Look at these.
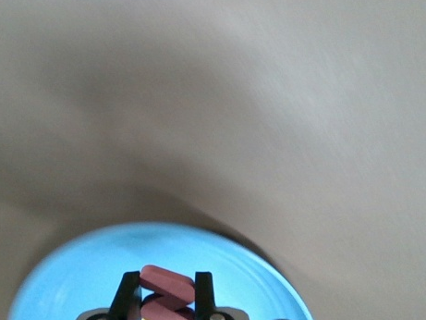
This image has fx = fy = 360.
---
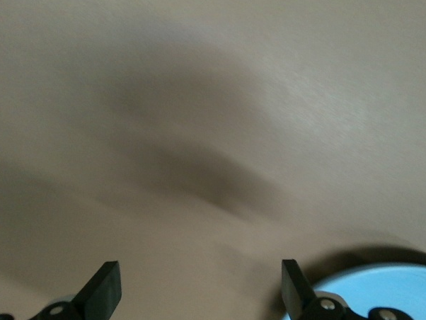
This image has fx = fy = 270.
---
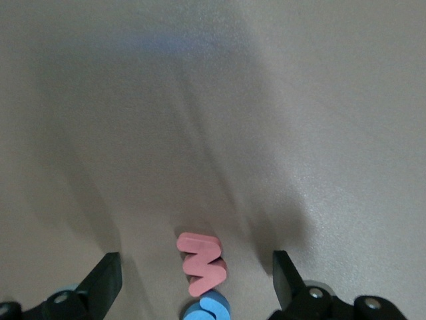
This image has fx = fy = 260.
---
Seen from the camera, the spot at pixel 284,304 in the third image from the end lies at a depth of 8.6 inches.
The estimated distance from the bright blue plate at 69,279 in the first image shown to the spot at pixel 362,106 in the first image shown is 8.0 inches.
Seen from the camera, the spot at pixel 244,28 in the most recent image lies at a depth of 5.4 inches.
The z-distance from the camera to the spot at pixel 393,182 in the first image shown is 8.4 inches.
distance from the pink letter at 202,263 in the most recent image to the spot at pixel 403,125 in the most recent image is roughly 5.2 inches
